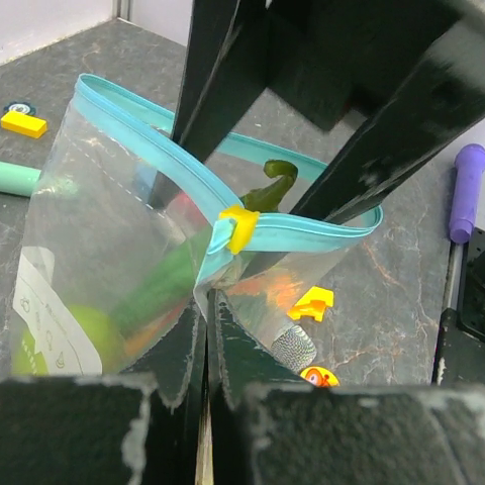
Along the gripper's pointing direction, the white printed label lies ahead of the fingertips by 0.02 m.
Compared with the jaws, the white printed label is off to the left.
